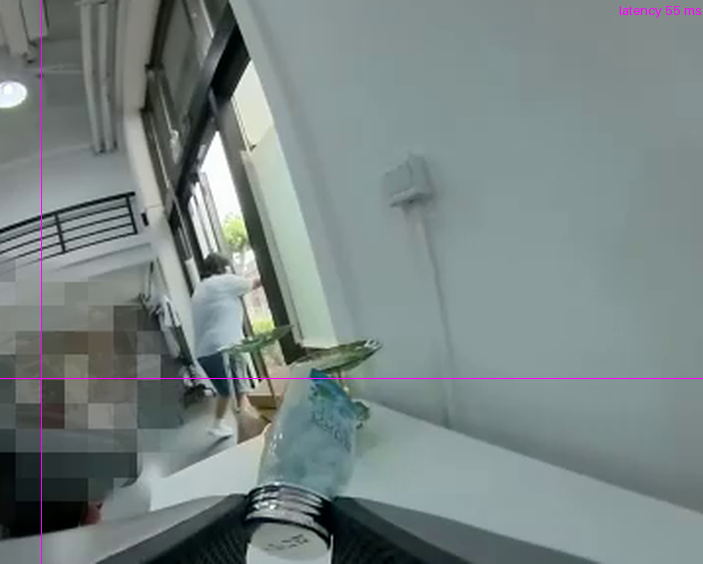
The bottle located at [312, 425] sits 4.2 inches from the camera.
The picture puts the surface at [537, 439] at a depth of 19.3 inches.
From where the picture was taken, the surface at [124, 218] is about 168.8 inches away.
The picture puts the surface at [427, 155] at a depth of 23.3 inches.
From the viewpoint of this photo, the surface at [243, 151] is 72.2 inches away.
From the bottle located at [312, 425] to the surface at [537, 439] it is 23.3 inches.
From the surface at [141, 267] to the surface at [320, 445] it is 214.1 inches.
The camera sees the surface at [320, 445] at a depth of 3.9 inches.
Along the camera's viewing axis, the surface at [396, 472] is 17.6 inches out.
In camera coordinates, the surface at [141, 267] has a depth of 168.6 inches.
